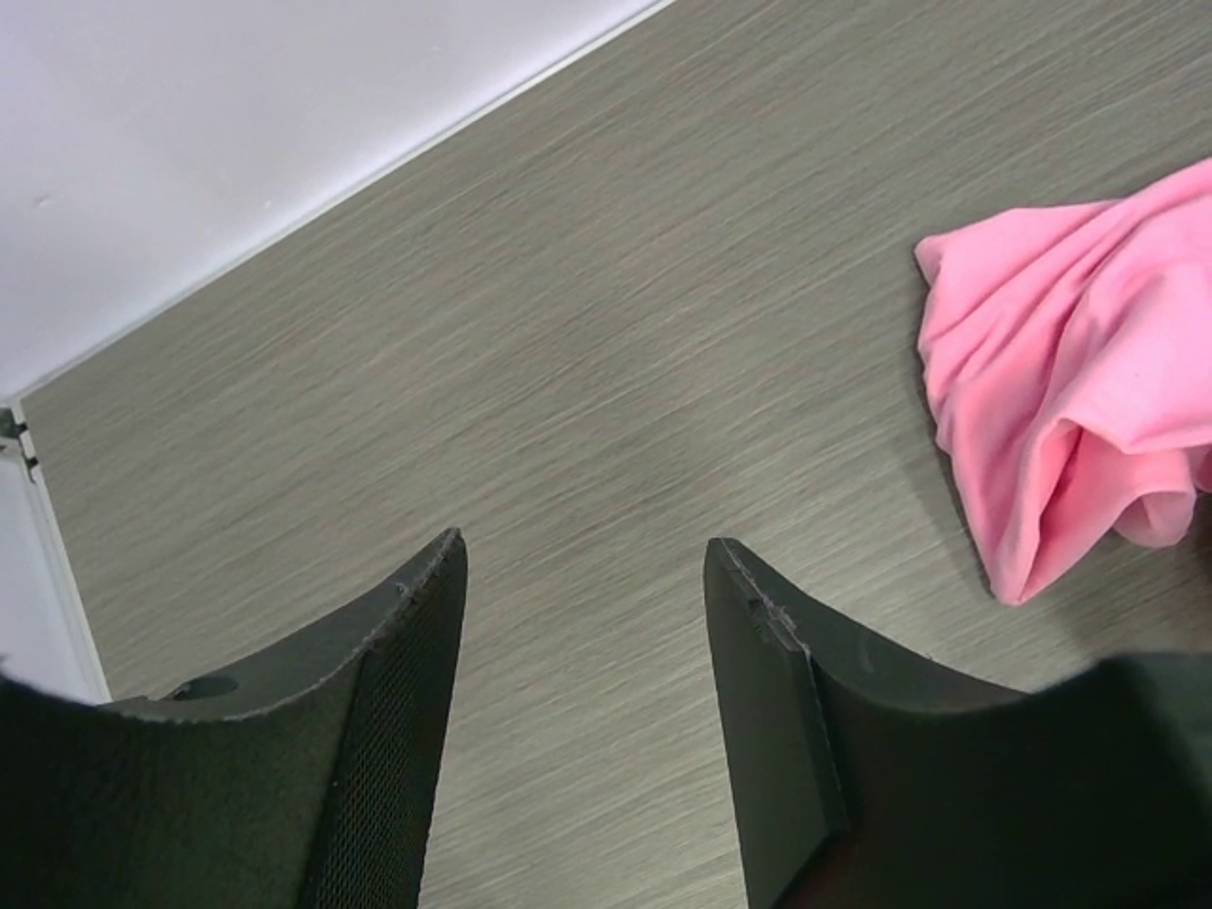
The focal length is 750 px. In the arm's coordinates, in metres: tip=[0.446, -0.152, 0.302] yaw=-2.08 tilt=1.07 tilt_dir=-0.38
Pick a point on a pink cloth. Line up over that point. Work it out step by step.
Pink cloth: at (1067, 339)
Spot straight below the gripper: (707, 577)
Error right in the image: about 0.179 m
Error up in the image: about 0.109 m
Image right, in the arm's axes = (cos(yaw), sin(yaw)) = (cos(-2.08), sin(-2.08)) = (-0.487, -0.873)
Image up, in the arm's axes = (-sin(yaw), cos(yaw)) = (0.873, -0.487)
Move = error right * image right + error up * image up = 0.179 * (-0.487, -0.873) + 0.109 * (0.873, -0.487) = (0.008, -0.209) m
New position = tip + move = (0.446, -0.152) + (0.008, -0.209) = (0.454, -0.361) m
Distance to move = sqrt(0.008^2 + (-0.209)^2) = 0.209 m
Already lined up (within 0.02 m)? 0.209 >= 0.02, so no
